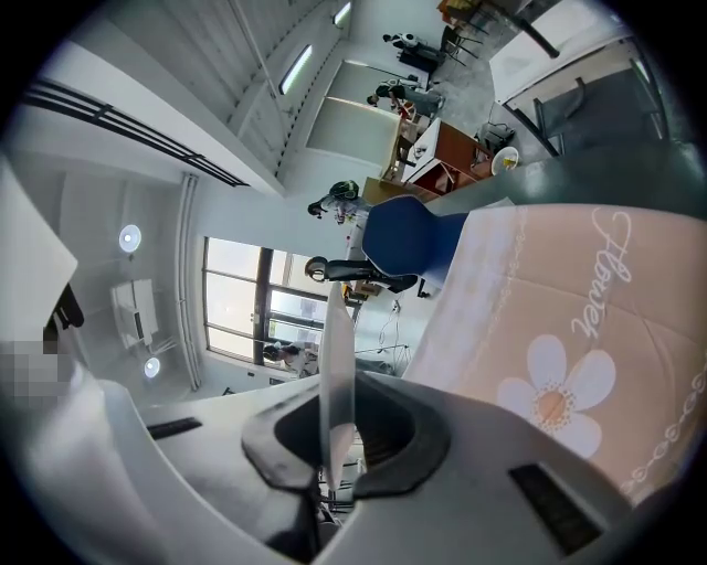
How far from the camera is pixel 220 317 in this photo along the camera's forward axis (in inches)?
149.79

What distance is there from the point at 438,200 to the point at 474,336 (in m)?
1.80

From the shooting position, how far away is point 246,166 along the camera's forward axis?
1.59 metres

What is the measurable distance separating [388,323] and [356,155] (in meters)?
3.47

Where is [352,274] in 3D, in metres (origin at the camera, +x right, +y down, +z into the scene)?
(-0.010, -0.106, 1.288)

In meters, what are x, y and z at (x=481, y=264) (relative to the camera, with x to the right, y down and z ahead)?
(0.260, -0.049, 0.294)

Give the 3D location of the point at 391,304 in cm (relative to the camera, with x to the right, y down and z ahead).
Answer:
(53.2, 23.1, 234.2)

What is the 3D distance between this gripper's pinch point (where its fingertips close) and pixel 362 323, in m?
3.50

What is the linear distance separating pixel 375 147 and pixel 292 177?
6.277 feet

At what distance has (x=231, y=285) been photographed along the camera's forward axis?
3628 mm

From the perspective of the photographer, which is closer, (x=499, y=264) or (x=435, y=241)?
(x=499, y=264)

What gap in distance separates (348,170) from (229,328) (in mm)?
4942

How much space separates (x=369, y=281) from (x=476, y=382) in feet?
3.58

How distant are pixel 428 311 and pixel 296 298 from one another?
319.9 cm

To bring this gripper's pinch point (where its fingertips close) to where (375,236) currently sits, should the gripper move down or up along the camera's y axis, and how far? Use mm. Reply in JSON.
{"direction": "up", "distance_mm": 337}

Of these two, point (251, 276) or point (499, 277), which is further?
point (251, 276)

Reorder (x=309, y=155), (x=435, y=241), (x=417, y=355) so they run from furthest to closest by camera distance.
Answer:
(x=309, y=155)
(x=435, y=241)
(x=417, y=355)

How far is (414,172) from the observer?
1250 millimetres

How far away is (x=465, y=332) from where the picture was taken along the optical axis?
0.30 metres

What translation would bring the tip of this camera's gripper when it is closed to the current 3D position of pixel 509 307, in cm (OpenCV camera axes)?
(26.5, -2.1, 11.1)

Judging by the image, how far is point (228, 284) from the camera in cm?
361.0

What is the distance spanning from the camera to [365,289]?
300.4 cm

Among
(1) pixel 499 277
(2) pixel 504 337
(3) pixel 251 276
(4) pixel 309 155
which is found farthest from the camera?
(3) pixel 251 276

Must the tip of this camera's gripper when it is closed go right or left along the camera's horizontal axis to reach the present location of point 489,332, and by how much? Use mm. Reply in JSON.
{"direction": "right", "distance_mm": 249}

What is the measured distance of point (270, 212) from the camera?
10.242 feet

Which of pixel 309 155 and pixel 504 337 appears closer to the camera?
pixel 504 337

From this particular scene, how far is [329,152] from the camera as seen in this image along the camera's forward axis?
9.643 feet
